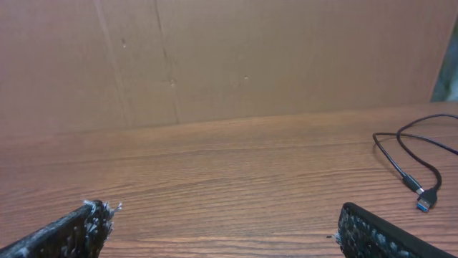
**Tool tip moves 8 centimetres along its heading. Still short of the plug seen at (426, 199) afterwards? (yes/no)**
Yes.

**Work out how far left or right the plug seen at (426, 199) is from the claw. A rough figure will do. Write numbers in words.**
Right: twenty-six centimetres.

